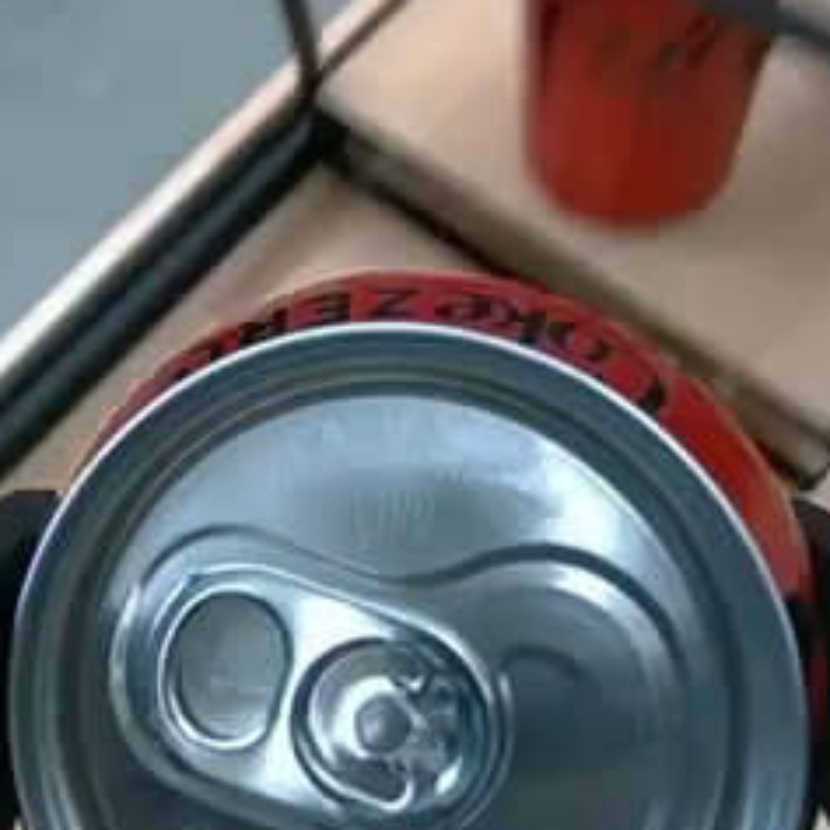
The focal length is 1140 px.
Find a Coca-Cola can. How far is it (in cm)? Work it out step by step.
Location: (415, 705)
Edge pixels: (19, 619), (807, 619)
Size in pixels = 807 - 19 = 788 px
Actual size ≈ 5.4 cm
Distance = focal length × actual size / size in pixels = 1140 × 5.4 / 788 = 7.8 cm
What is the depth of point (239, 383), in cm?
8.0
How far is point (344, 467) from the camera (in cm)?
7.8
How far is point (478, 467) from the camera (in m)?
0.08
